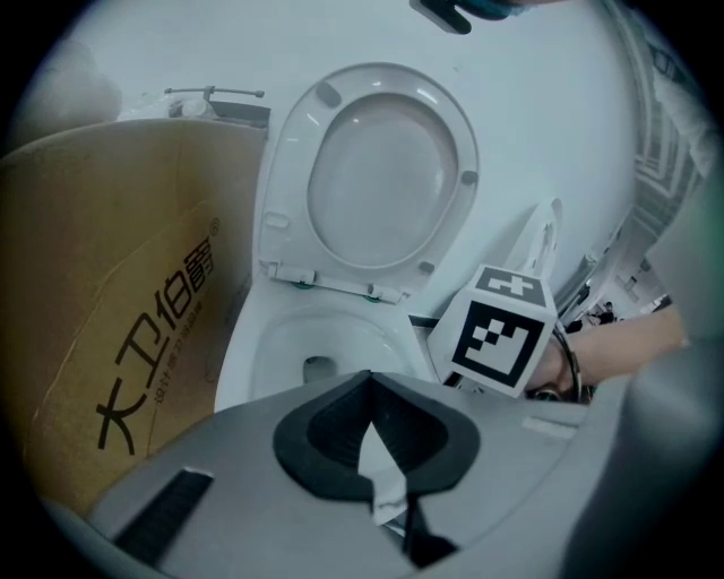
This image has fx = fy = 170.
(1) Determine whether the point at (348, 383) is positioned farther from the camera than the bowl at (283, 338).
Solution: Nope.
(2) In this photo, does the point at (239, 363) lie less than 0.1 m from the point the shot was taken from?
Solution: Nope.
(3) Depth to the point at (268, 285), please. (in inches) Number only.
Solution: 12.3
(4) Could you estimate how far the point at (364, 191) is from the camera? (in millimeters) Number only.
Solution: 262
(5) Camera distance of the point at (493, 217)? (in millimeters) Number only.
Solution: 588
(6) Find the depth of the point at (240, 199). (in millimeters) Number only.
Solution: 327
